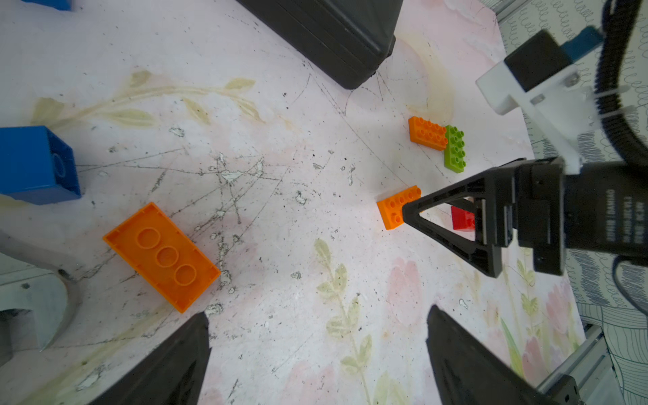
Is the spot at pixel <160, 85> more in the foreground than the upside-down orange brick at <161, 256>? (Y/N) N
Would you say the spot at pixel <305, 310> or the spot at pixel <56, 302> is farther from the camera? the spot at pixel <305, 310>
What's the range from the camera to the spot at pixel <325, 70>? about 10.0 inches
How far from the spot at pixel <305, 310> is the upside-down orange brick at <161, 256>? about 4.6 inches
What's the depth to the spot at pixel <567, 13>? about 19.9 inches
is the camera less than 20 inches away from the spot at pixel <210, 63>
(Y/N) Y
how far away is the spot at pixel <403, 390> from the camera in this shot about 8.8 inches
